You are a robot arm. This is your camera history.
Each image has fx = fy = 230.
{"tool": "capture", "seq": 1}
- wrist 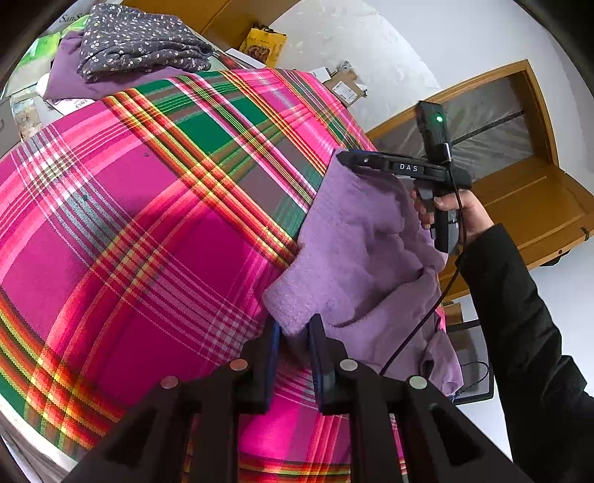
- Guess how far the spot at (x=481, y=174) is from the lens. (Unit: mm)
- approximately 1216 millimetres
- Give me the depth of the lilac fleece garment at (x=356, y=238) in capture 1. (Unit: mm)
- approximately 213 millimetres
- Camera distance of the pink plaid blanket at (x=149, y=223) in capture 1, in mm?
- approximately 90 millimetres
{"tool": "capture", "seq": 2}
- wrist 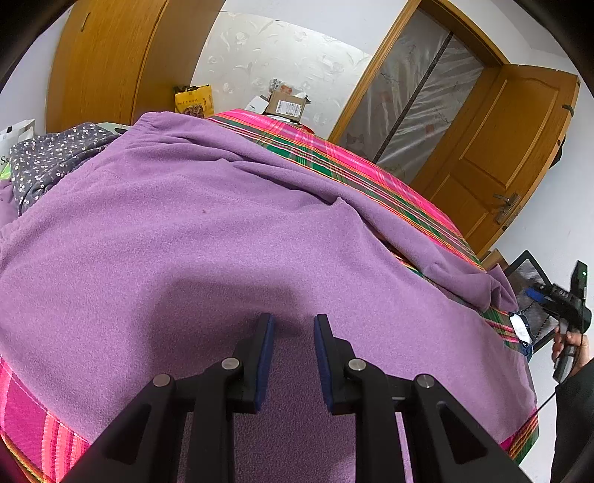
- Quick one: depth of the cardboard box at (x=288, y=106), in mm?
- approximately 962 millimetres
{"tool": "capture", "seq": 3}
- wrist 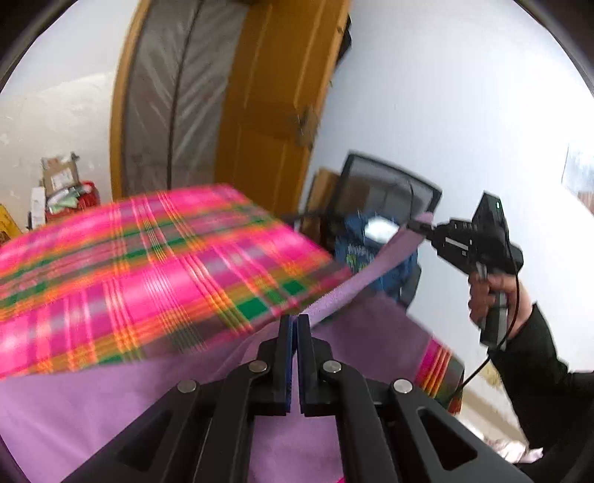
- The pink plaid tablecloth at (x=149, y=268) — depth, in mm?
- approximately 295 millimetres
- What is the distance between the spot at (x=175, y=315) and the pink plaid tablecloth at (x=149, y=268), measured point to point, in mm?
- approximately 106 millimetres
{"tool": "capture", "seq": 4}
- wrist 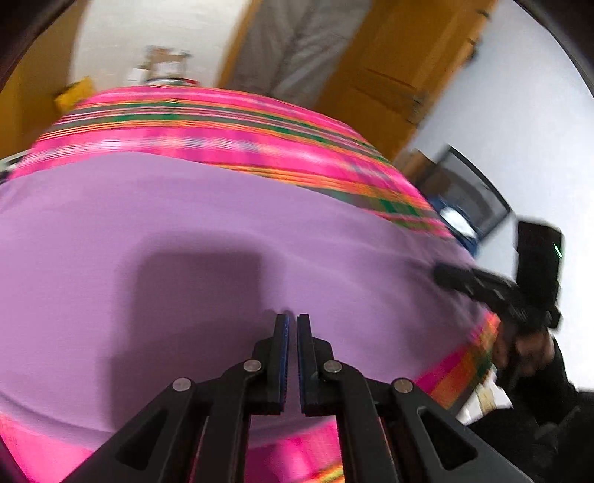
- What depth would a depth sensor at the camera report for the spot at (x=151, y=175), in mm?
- approximately 150 millimetres
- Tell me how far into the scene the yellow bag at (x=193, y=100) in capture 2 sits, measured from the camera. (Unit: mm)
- approximately 879 millimetres
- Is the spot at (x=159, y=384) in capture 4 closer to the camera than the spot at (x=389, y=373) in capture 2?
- yep
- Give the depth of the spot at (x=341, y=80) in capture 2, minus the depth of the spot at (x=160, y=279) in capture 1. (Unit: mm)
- 842 millimetres
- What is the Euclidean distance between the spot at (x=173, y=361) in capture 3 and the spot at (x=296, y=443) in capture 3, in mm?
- approximately 145 millimetres
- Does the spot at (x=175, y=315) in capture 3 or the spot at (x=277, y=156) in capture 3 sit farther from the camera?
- the spot at (x=277, y=156) in capture 3
